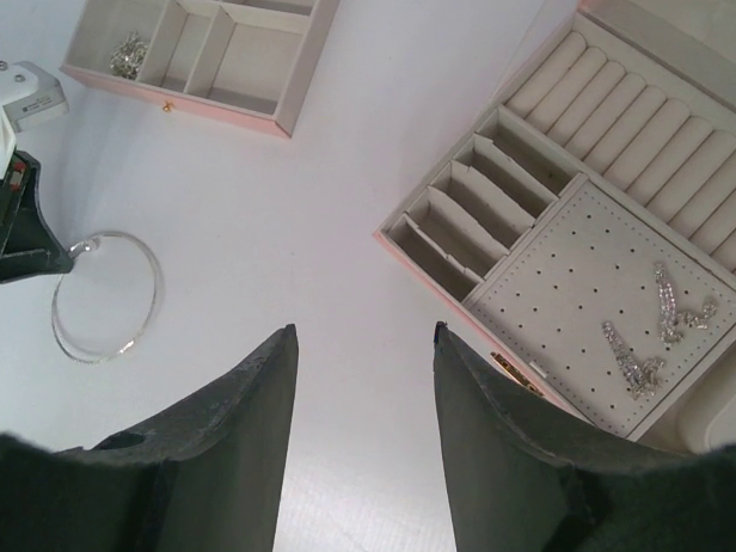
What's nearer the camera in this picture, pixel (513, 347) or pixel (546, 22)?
pixel (513, 347)
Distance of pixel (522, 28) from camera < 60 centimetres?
Yes.
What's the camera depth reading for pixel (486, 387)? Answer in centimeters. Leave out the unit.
9.9
